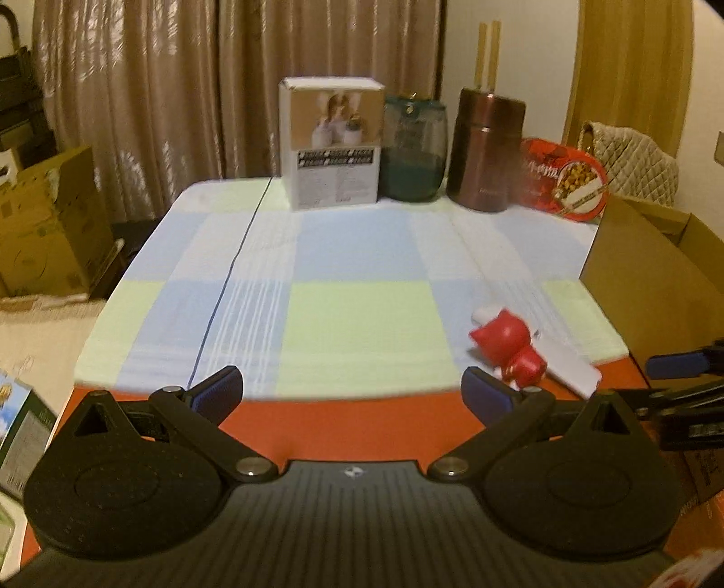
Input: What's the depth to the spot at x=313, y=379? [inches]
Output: 10.2 inches.
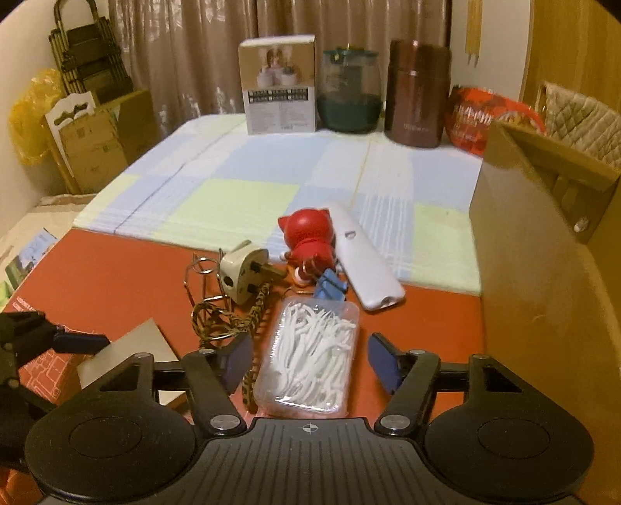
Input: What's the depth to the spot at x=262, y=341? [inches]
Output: 8.7 inches.
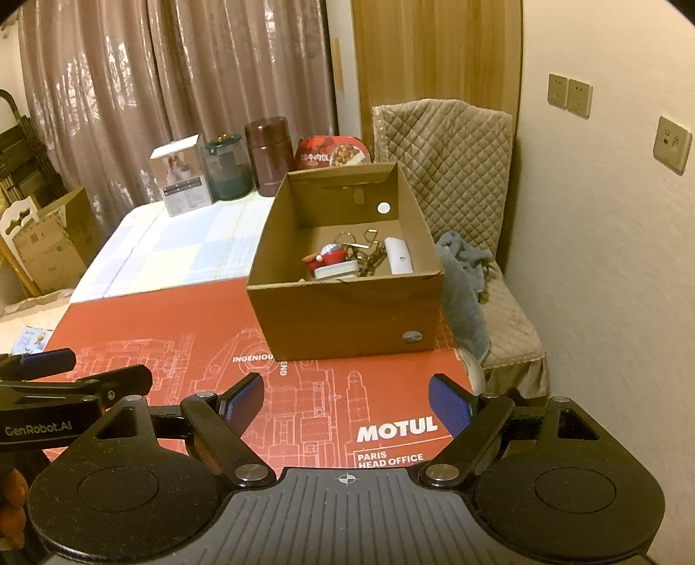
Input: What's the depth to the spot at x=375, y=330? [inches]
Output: 15.1 inches.
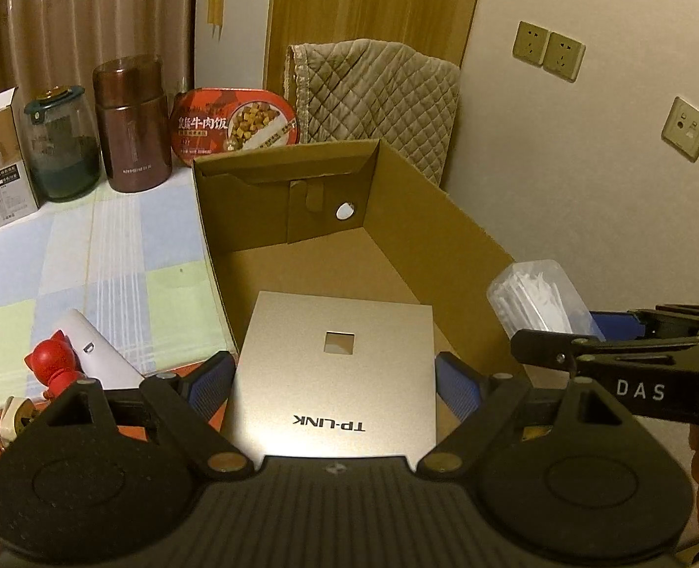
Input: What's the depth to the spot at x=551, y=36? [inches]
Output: 21.7 inches.
